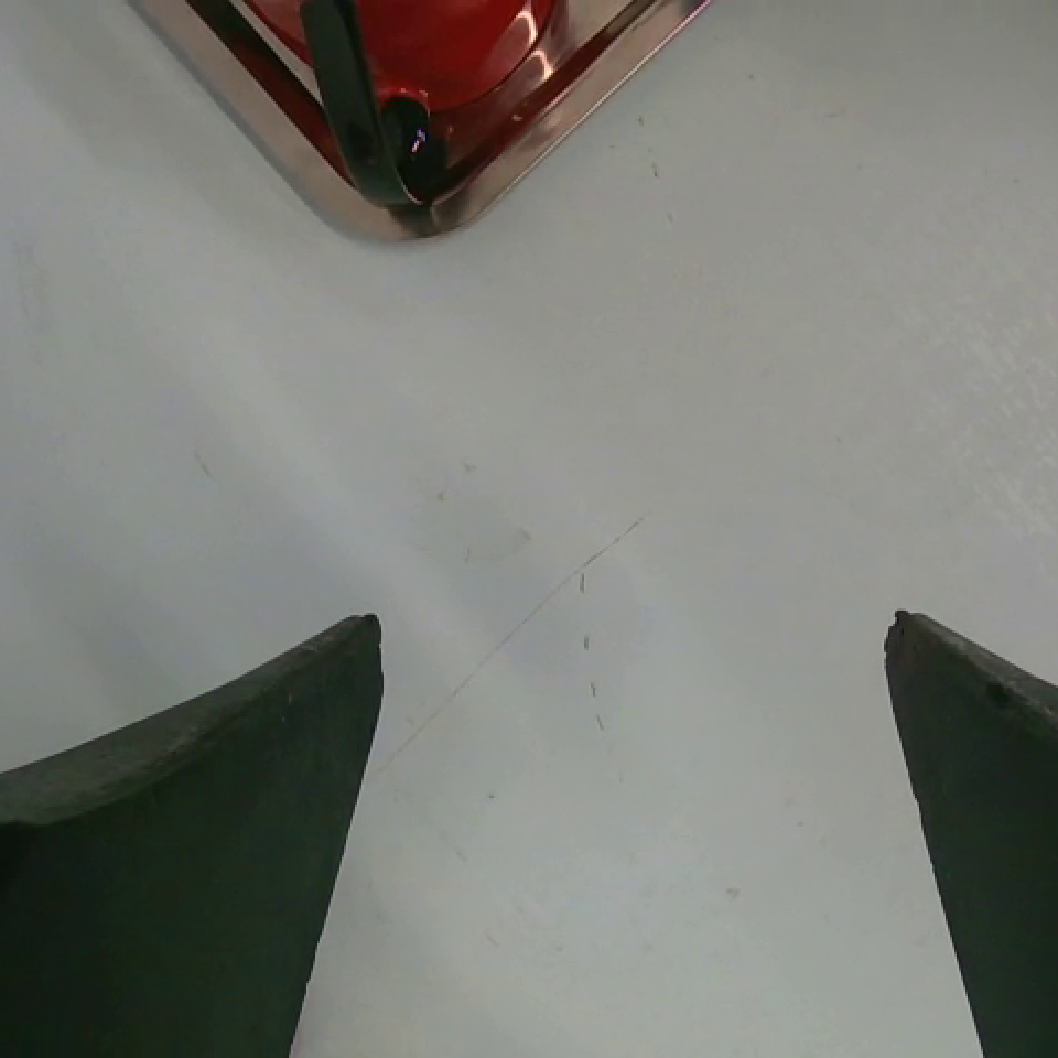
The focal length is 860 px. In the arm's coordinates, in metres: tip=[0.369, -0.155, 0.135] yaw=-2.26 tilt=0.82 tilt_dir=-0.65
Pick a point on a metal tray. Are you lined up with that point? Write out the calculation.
Metal tray: pixel (600, 42)
Where the gripper would land, going straight down: (654, 568)
Gap right in the picture ≈ -0.015 m
Gap up in the picture ≈ 0.158 m
Picture right, in the arm's axes = (cos(yaw), sin(yaw)) = (cos(-2.26), sin(-2.26)) = (-0.636, -0.772)
Picture up, in the arm's axes = (-sin(yaw), cos(yaw)) = (0.772, -0.636)
Move = gap right × picture right + gap up × picture up = -0.015 × (-0.636, -0.772) + 0.158 × (0.772, -0.636) = (0.132, -0.089) m
Target = tip + move = (0.369, -0.155) + (0.132, -0.089) = (0.501, -0.244) m
Length of the move = √(0.132² + (-0.089)²) = 0.159 m
Lined up (within 0.02 m)? 0.159 ≥ 0.02, so no
